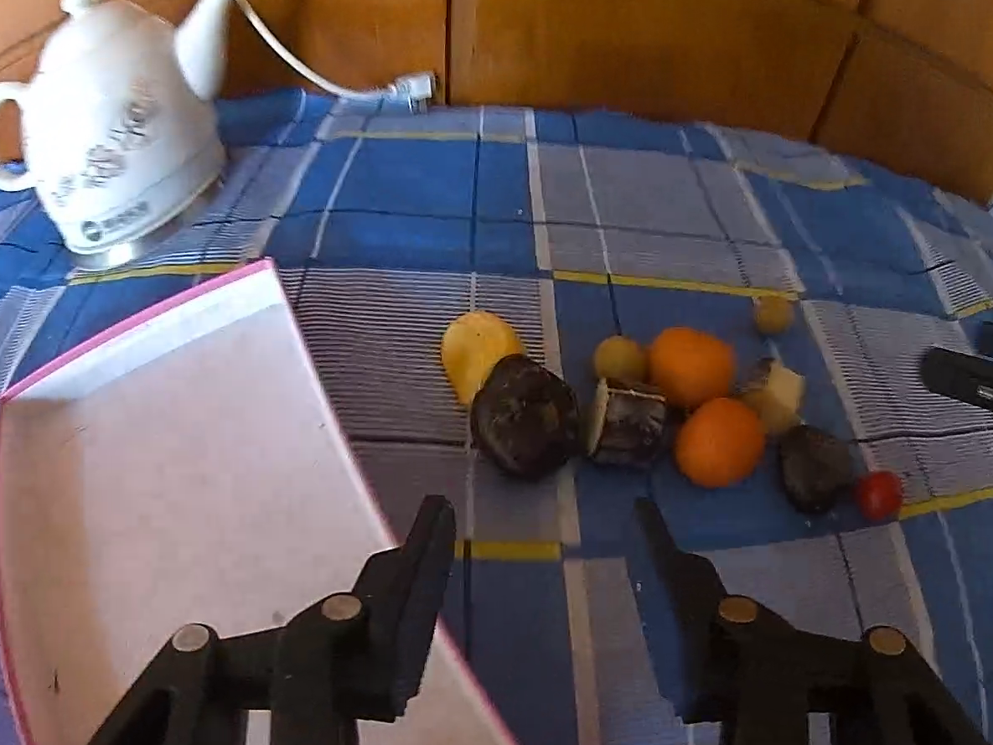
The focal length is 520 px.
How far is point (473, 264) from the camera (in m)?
0.288
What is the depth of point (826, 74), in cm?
40.5
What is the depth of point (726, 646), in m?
0.069
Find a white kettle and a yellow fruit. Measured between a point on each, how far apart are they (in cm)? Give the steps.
White kettle: at (123, 147), depth ~ 21.7 cm
Yellow fruit: at (478, 339), depth ~ 22.8 cm
Gap across the image ~ 25.9 cm
Depth gap = 22.8 - 21.7 = 1.1 cm
Total distance = sqrt(gap across the image**2 + depth gap**2) = sqrt(25.9**2 + 1.1**2) = 25.9 cm
